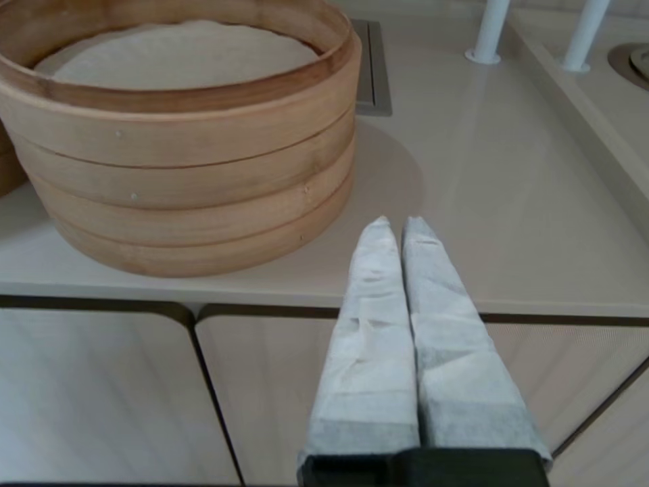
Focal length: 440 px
Which one is farther, camera-wise: the spot at pixel [230, 182] or the spot at pixel [519, 207]?

The spot at pixel [519, 207]

Looking at this photo, what's the depth of the steamer at [182, 155]? [centimeters]

26.5 centimeters

the camera and the spot at pixel [254, 218] less than 20 centimeters apart? Answer yes or no.

No

what is distance of the spot at pixel [341, 251] to the camera
[centimeters]

35.8 centimeters

Can you see whether the spot at pixel [249, 22] or the spot at pixel [212, 170] is farther from the camera?

The spot at pixel [249, 22]

Tell me the distance between the spot at pixel [212, 170] and the steamer at [182, 155]. [centimeters]

1.9 centimeters

